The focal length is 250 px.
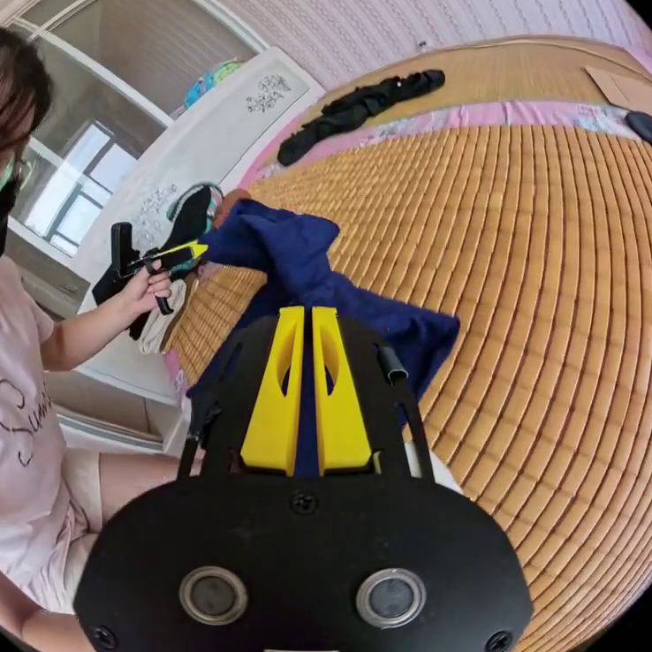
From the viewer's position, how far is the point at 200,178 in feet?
3.688

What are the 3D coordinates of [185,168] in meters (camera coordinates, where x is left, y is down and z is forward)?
(0.775, -0.872, 1.058)

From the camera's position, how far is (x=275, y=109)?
122.5 cm

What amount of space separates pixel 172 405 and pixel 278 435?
6.561 feet

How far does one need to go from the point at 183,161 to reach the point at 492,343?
1565 mm

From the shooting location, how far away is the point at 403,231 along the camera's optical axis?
0.423 m

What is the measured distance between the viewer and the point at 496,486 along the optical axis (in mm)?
196

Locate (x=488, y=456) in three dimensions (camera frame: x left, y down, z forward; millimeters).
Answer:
(-177, 142, 217)

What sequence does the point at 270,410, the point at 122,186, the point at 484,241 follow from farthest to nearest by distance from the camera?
the point at 122,186
the point at 484,241
the point at 270,410

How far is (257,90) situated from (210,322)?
1.581 metres

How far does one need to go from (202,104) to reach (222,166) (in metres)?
0.437

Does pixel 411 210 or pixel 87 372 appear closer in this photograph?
pixel 411 210

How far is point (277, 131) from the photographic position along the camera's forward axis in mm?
1281

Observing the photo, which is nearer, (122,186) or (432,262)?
(432,262)

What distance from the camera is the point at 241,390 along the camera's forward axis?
7.5cm

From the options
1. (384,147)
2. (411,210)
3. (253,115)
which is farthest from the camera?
(253,115)

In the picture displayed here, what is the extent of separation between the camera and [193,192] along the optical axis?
2.565 ft

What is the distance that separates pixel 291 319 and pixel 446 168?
523 mm

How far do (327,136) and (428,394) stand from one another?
1041 mm

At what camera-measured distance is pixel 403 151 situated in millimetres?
526

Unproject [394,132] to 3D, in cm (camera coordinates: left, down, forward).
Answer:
(-22.3, -58.4, 60.0)

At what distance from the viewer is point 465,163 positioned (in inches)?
15.47

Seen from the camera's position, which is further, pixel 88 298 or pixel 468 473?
pixel 88 298
